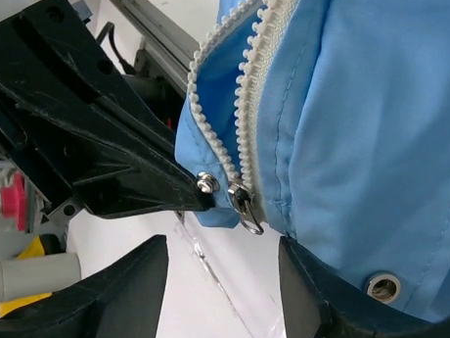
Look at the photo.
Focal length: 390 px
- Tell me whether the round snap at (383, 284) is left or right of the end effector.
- right
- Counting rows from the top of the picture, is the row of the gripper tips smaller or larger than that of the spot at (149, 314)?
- smaller
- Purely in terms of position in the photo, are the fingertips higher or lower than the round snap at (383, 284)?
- higher
